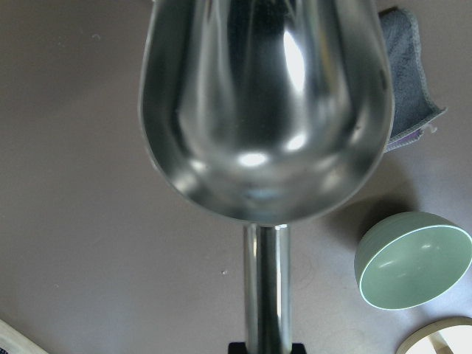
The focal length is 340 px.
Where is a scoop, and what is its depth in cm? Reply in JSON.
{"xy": [268, 102], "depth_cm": 12.2}
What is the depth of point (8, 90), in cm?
27.8
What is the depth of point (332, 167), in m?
0.127
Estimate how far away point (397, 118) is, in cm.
32.7
